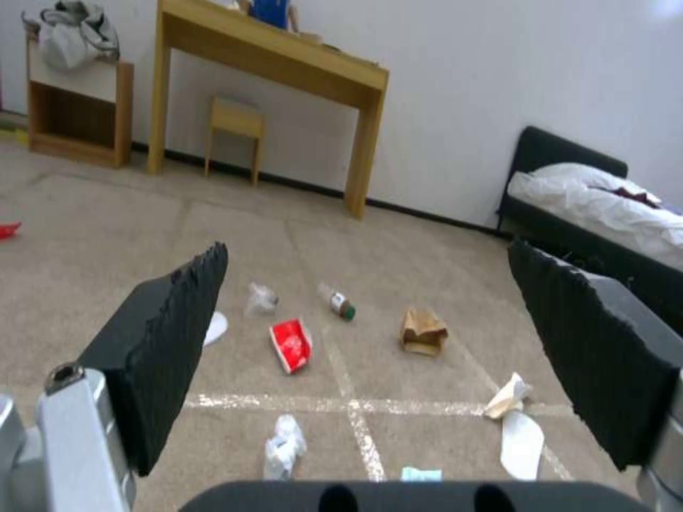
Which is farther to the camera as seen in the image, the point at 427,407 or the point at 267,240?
the point at 267,240

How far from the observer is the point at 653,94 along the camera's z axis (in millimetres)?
3482

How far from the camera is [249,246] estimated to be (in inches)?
62.65

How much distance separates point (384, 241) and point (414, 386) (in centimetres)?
123.6

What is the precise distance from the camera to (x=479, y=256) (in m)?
2.57

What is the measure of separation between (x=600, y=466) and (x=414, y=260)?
1212 mm

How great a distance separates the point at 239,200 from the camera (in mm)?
2132

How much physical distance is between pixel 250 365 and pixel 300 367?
0.14 meters

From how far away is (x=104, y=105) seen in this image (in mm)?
2030

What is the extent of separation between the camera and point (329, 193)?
9.462 feet

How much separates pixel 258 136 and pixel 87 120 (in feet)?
3.26

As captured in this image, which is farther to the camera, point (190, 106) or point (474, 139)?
point (474, 139)

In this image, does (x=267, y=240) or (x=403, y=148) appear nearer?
(x=267, y=240)

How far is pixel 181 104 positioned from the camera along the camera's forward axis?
2.42 meters

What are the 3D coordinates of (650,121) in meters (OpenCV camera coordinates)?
(3.170, -1.053, 3.564)

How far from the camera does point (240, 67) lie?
239.0 centimetres

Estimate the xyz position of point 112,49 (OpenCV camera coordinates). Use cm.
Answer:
(-122.4, -82.8, 182.3)

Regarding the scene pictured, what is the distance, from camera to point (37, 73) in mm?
1733

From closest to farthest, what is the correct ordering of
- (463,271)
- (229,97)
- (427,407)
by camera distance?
(427,407) → (463,271) → (229,97)

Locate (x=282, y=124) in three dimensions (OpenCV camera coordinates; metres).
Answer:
(-0.462, -0.764, 2.647)

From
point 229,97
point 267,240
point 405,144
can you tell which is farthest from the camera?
point 405,144

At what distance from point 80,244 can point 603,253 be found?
3.06 m

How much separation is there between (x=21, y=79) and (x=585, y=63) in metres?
4.35
